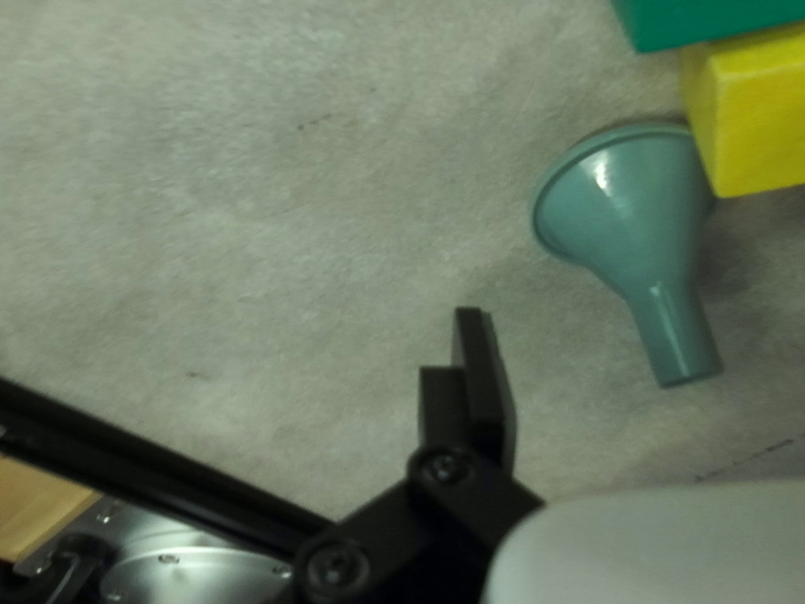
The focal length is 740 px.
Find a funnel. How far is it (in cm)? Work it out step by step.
Pixel: (626, 200)
Edge pixels: (595, 136), (684, 382)
Size in the image = √((684 − 595)² + (382 − 136)²) = 262 px
Physical size ≈ 6.9 cm
Depth = focal length × physical size ÷ size in the image = 740 × 6.9 ÷ 262 = 19.5 cm
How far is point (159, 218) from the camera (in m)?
0.224
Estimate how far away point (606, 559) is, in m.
0.074
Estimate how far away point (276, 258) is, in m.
0.235
